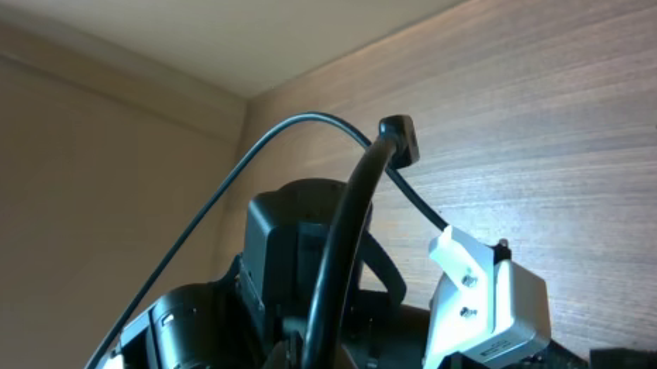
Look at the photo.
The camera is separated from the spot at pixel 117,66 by 0.949 m.
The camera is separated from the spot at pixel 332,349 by 0.081 m.
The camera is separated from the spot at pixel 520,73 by 0.519 m.
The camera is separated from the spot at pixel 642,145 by 0.401 m.
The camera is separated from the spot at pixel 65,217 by 0.879 m.
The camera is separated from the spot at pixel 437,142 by 0.593 m.
